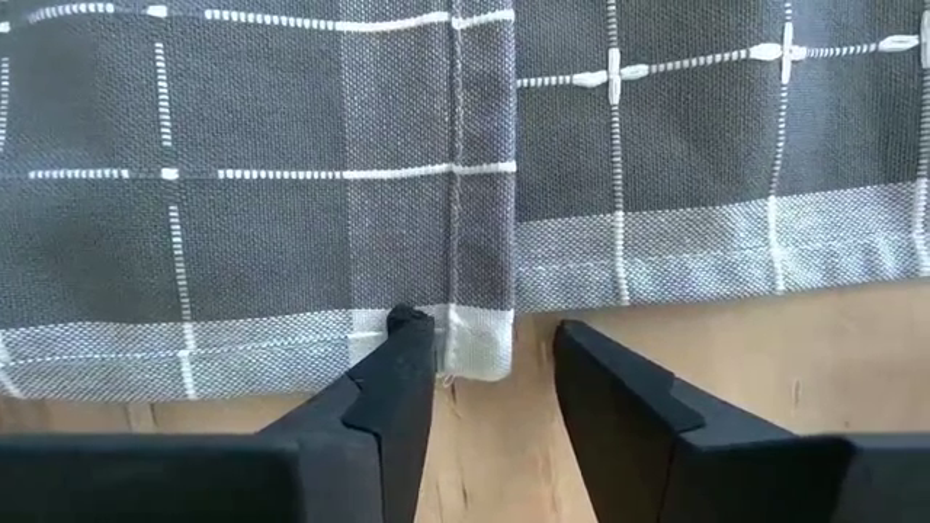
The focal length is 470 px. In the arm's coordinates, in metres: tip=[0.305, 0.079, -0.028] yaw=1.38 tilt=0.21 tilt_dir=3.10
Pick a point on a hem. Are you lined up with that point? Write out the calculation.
Hem: at (483, 342)
Spot straight below the gripper: (510, 343)
Error right in the image: about -0.006 m
Error up in the image: about 0.001 m
Image right, in the arm's axes = (cos(yaw), sin(yaw)) = (cos(1.38), sin(1.38)) = (0.190, 0.982)
Image up, in the arm's axes = (-sin(yaw), cos(yaw)) = (-0.982, 0.190)
Move = error right * image right + error up * image up = -0.006 * (0.190, 0.982) + 0.001 * (-0.982, 0.190) = (-0.002, -0.006) m
New position = tip + move = (0.305, 0.079) + (-0.002, -0.006) = (0.303, 0.073) m
Length of the move = sqrt((-0.002)^2 + (-0.006)^2) = 0.006 m
Lined up (within 0.02 m)? 0.006 < 0.02, so yes
